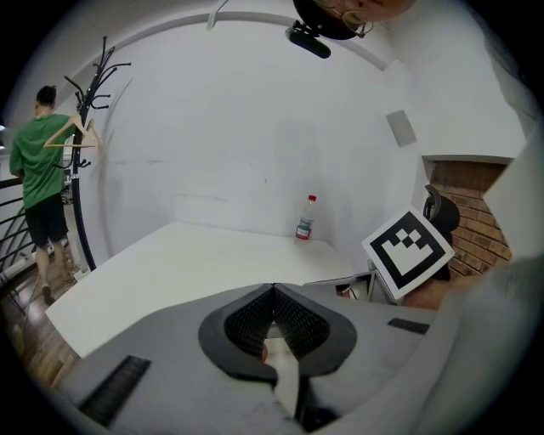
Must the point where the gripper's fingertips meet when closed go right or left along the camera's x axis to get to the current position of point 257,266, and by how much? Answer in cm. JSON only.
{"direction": "left", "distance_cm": 5.5}

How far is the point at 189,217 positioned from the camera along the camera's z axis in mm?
591

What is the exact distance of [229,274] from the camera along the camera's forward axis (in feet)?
1.076

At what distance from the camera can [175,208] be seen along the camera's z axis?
1.875 feet

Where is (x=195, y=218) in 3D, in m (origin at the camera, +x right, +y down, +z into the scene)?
(-0.395, 0.012, 0.596)

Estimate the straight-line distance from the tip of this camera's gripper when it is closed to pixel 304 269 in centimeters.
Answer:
34.3

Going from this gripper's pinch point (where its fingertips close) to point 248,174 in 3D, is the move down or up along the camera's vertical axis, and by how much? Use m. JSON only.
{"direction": "up", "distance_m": 0.250}

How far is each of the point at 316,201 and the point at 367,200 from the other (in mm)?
357

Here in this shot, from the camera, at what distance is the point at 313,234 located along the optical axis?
68.6 cm

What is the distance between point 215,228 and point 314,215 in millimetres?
514

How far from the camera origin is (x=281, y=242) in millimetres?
595

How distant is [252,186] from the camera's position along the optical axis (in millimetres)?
592

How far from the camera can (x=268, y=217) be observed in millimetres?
635

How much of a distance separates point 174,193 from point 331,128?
875 mm

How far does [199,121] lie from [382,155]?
1066mm

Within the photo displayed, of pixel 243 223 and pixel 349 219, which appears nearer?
pixel 243 223

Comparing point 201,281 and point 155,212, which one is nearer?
point 201,281

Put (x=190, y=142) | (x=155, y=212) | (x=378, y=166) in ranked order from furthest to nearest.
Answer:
(x=378, y=166)
(x=155, y=212)
(x=190, y=142)

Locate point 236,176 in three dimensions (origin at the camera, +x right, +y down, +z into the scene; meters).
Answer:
(-0.168, -0.189, 0.574)

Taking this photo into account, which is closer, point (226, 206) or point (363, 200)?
point (226, 206)

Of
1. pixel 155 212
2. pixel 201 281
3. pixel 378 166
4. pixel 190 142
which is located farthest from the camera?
pixel 378 166

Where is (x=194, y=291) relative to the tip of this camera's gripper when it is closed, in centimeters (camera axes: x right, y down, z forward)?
(-18.6, 11.9, 13.1)

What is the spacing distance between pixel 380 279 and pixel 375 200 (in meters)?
0.834

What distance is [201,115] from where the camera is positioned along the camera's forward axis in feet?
1.584

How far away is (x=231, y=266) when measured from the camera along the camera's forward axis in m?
0.366

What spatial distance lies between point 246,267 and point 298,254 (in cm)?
23.1

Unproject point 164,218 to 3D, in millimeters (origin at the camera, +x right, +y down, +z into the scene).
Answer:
(-585, 13, 575)
